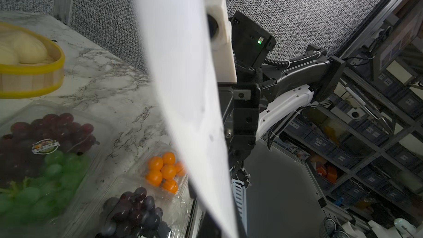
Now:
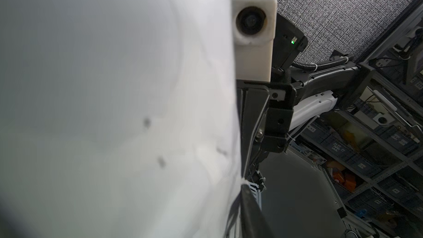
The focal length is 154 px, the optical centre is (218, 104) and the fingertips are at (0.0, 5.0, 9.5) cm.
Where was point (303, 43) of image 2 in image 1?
[271, 43]
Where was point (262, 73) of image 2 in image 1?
[227, 75]
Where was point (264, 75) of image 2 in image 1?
[230, 77]
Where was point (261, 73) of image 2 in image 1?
[226, 75]
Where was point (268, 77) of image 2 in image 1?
[234, 78]
